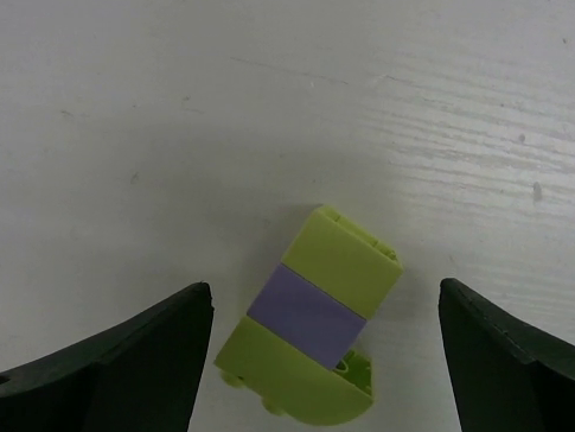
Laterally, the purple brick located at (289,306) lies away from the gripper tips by 1.0 cm left.
